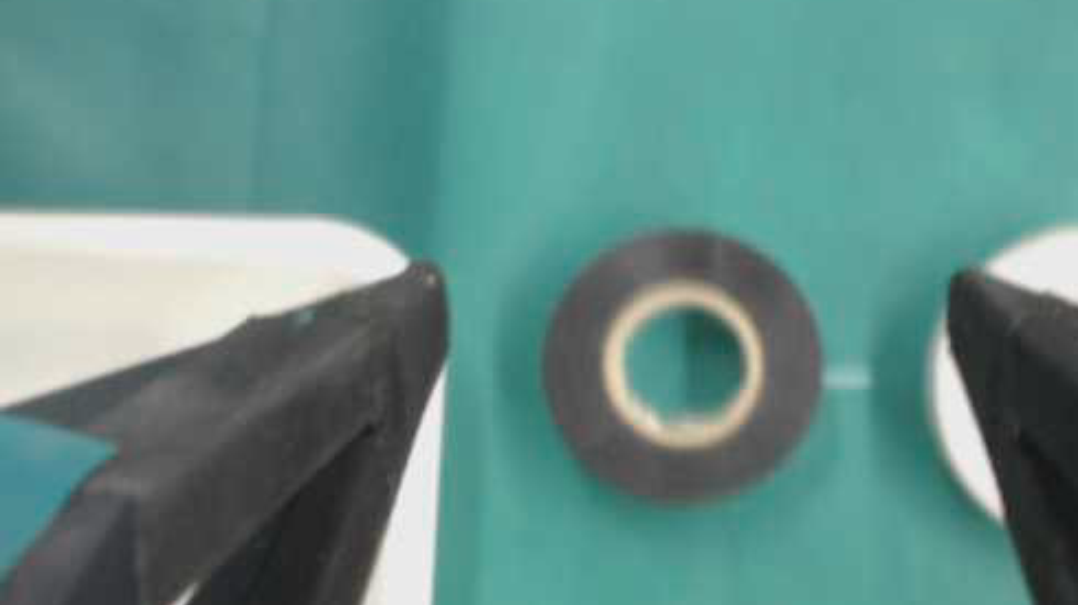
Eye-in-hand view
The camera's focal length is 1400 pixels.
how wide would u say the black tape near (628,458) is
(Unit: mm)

~66 millimetres

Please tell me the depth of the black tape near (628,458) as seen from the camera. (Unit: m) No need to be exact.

~0.34 metres

